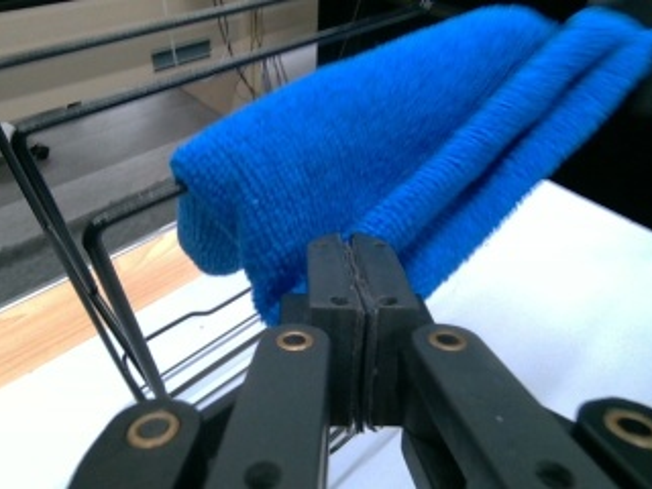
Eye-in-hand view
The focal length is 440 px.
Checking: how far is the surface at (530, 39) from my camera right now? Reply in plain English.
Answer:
The surface at (530, 39) sits about 0.16 metres away.
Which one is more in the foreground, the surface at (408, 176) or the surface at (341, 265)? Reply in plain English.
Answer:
It looks like the surface at (341, 265) is nearer.
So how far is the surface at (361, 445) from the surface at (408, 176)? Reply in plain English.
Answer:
About 0.25 metres apart.
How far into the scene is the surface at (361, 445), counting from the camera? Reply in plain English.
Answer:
Maybe 0.33 metres.
